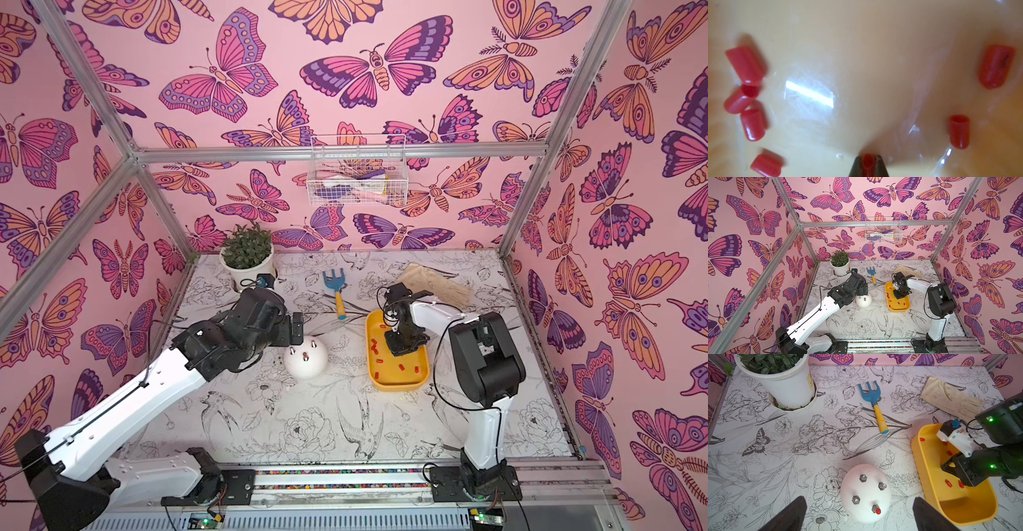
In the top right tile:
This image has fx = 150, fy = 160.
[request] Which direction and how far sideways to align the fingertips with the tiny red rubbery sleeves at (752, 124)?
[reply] 0.064 meters left.
